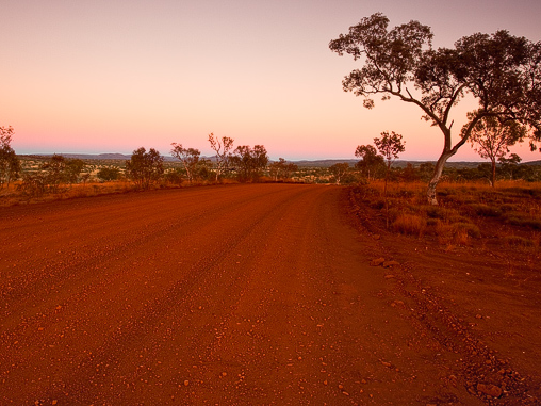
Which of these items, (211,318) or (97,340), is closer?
(97,340)

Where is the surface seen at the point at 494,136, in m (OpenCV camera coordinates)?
(17.32, -5.14, 28.68)

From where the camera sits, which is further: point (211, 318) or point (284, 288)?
point (284, 288)

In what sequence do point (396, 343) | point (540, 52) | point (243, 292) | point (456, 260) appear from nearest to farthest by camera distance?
point (396, 343), point (243, 292), point (456, 260), point (540, 52)

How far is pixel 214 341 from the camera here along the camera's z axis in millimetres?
3816

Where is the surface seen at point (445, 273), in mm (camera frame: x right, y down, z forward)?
(3254, 1332, 6822)

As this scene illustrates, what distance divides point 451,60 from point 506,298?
12487 millimetres

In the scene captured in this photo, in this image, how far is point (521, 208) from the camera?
14421 millimetres

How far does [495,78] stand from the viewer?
14.5 meters

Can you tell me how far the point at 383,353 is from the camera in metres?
3.84

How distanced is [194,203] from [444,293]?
11.8 metres

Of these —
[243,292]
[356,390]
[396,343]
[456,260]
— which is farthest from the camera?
[456,260]

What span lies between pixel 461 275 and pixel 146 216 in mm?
9047

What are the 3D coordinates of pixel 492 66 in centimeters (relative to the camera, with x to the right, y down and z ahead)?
(866, -537, 1447)

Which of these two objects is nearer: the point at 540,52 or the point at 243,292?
the point at 243,292

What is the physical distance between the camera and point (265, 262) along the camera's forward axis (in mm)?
6892

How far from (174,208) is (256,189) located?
14.2 metres

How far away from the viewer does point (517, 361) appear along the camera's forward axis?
3.80 meters

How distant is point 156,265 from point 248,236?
130 inches

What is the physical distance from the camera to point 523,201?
1667 cm

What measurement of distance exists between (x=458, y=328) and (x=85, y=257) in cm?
634

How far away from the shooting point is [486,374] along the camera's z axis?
358cm

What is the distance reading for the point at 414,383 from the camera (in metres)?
3.35
